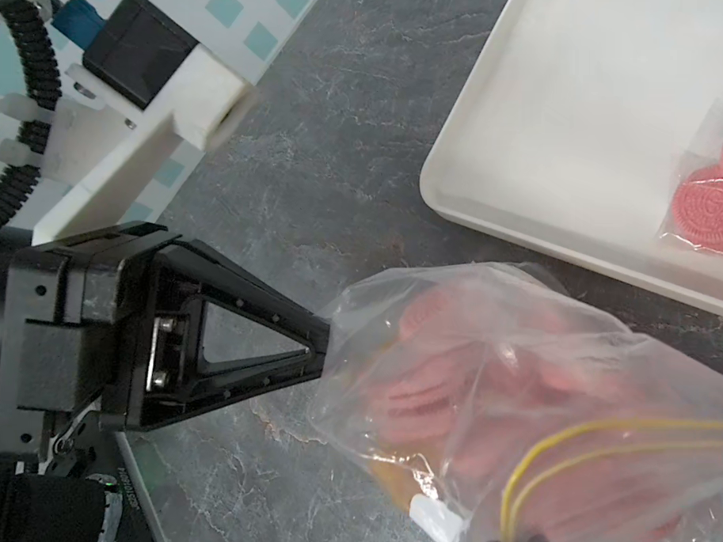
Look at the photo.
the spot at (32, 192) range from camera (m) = 0.225
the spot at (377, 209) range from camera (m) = 0.424
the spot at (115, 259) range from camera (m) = 0.201
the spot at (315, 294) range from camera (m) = 0.431
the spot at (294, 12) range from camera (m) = 0.691
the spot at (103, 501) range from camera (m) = 0.461
